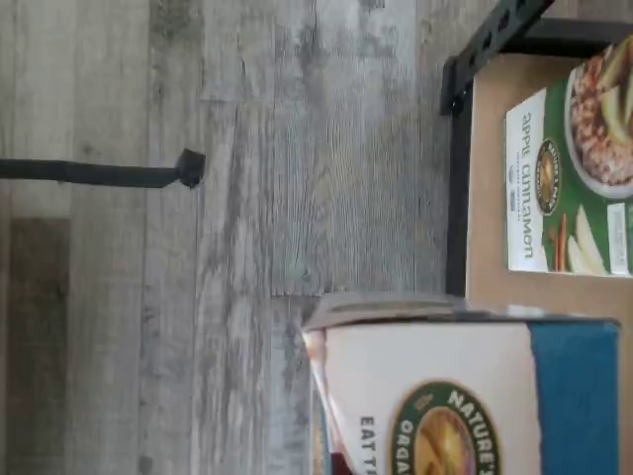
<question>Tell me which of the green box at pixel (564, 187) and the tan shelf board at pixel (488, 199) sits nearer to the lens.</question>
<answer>The green box sits closer.</answer>
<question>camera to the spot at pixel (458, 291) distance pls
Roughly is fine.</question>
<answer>Somewhere near 50 cm.</answer>
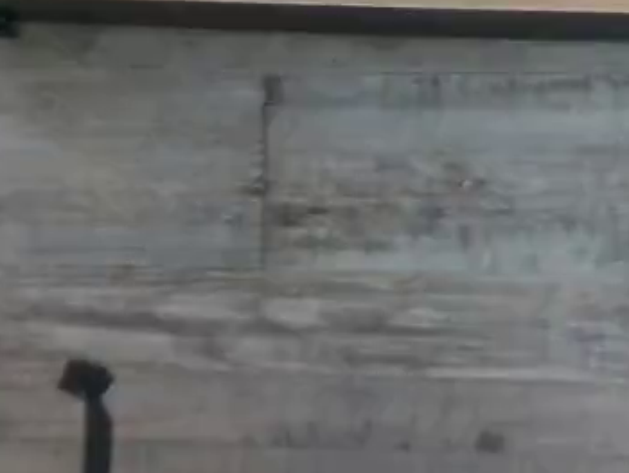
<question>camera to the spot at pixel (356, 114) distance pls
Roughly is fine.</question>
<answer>Somewhere near 74 cm.</answer>
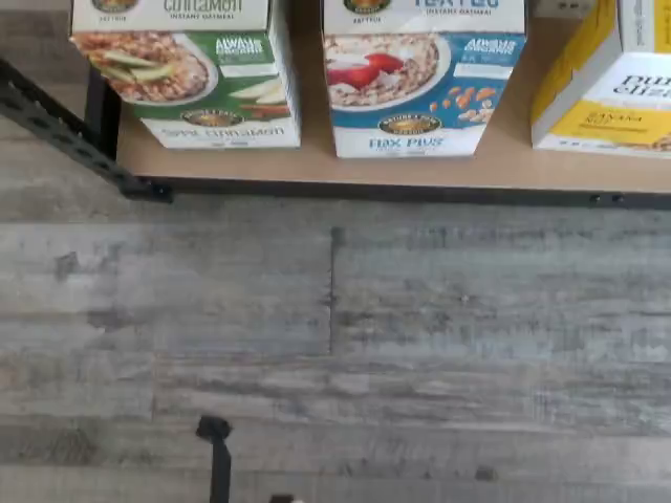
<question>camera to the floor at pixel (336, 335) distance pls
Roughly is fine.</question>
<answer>Somewhere near 65 cm.</answer>
